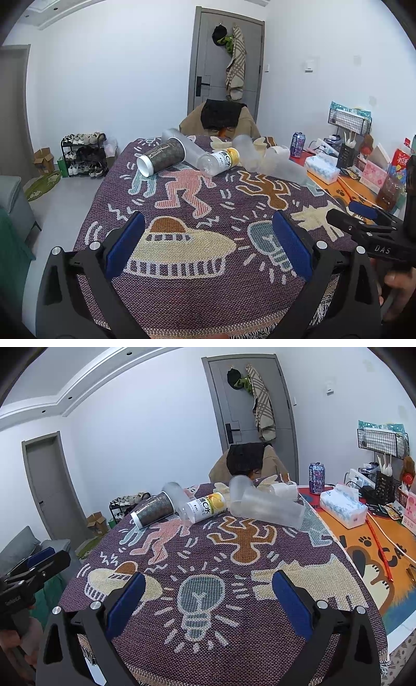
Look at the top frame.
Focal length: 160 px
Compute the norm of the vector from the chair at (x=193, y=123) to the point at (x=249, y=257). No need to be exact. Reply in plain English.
About 1.08 meters apart.
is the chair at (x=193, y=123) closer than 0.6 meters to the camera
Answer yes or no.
no
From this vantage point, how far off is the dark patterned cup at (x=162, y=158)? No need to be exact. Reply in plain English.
Somewhere near 0.44 meters.
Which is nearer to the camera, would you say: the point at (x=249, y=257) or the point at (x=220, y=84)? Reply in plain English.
Closer: the point at (x=249, y=257)
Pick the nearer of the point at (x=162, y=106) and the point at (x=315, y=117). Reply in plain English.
The point at (x=315, y=117) is nearer the lens.
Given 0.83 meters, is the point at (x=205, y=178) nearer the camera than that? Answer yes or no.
yes
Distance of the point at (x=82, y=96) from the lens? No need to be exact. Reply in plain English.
The point at (x=82, y=96) sits about 1.36 meters away.
